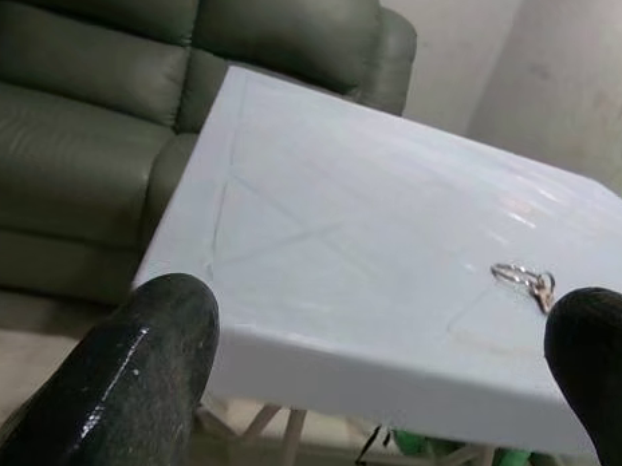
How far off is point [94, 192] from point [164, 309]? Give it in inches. 39.2
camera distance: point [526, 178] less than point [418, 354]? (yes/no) No
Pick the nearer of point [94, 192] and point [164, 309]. point [164, 309]
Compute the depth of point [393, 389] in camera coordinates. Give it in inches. 11.1
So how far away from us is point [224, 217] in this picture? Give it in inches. 14.7
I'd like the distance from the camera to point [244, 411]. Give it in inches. 41.8
